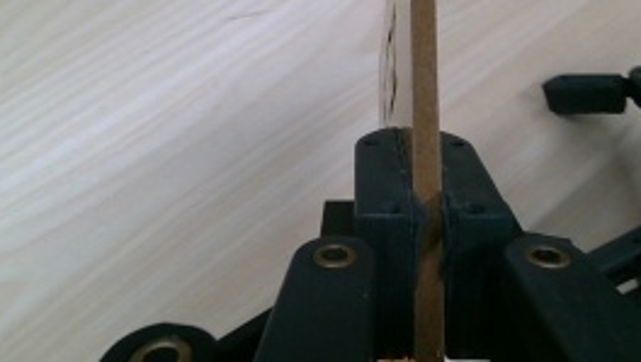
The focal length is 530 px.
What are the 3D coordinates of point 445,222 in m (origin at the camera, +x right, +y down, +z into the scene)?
(0.019, 0.006, 0.081)

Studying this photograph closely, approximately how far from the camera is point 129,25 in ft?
0.940

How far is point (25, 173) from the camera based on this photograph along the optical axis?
263mm

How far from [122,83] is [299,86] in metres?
0.091

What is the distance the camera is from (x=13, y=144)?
0.266 metres

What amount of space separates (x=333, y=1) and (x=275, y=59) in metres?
0.051

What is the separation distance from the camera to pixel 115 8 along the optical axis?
0.947 ft

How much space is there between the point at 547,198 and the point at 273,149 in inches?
5.91

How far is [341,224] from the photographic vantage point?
0.092 m

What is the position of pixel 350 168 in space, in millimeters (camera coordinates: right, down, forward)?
(16, -7, 275)

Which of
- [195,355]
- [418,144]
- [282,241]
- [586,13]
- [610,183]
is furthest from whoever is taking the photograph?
[586,13]

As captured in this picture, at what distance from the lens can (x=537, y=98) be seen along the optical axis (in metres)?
0.294

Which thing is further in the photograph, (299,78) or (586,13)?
(586,13)

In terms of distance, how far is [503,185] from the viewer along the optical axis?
279 millimetres

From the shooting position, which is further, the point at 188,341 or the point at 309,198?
the point at 309,198

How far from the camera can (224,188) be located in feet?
0.880

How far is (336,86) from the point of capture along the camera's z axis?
286mm

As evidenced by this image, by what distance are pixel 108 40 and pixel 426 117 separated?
0.807 feet

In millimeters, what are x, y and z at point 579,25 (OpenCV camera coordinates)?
(160, -96, 309)

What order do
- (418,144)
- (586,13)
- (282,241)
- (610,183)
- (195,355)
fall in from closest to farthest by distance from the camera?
(195,355), (418,144), (282,241), (610,183), (586,13)

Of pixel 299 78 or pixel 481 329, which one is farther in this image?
pixel 299 78

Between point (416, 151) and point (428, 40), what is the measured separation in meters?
0.019

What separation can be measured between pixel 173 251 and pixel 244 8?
137 millimetres
